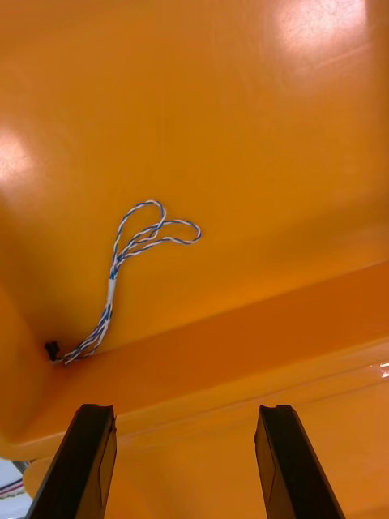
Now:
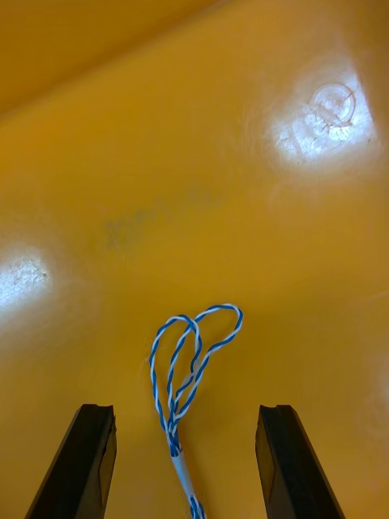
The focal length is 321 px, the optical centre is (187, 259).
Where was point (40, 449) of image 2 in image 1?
[64, 178]
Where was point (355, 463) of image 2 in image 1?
[292, 199]
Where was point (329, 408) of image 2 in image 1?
[279, 155]
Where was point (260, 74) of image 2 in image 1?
out of view
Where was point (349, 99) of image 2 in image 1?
out of view
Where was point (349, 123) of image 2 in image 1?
out of view
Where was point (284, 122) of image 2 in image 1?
out of view
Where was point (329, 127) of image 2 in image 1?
out of view
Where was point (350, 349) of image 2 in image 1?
[300, 108]
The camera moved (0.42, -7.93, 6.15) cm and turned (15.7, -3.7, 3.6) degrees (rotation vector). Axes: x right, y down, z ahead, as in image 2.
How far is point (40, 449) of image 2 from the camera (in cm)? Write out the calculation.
Match in image 1: (64, 178)
Lens distortion: small
Corrected for the turn = (64, 178) rotated by (-15.7, 3.7, -3.6) degrees = (88, 275)
Parallax in y = 275 - 449 = -174 px
Pixels from centre = 275 - 259 = 16 px
Depth = (focal length * move down - pixels from centre * move ahead) / parallax = (321 * (-7.93) - 16 * 6.15) / (-174) = (-2545.53 - 98.4) / (-174) = -2643.93 / (-174) = 15.2 cm
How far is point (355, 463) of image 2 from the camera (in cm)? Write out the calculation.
Match in image 1: (292, 199)
Lens distortion: small
Corrected for the turn = (292, 199) rotated by (-15.7, 3.7, -3.6) degrees = (312, 280)
Parallax in y = 280 - 463 = -183 px
Pixels from centre = 280 - 259 = 21 px
Depth = (focal length * move down - pixels from centre * move ahead) / parallax = (321 * (-7.93) - 21 * 6.15) / (-183) = (-2545.53 - 129.15) / (-183) = -2674.68 / (-183) = 14.6 cm
